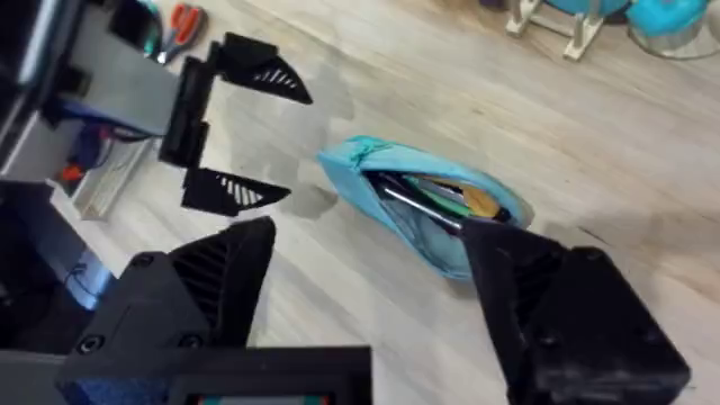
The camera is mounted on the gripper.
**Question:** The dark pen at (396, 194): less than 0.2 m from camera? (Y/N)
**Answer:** N

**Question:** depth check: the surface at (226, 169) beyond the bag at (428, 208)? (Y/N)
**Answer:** Y

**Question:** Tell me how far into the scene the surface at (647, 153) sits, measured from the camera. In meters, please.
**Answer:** The photo places the surface at (647, 153) at a depth of 0.391 m.

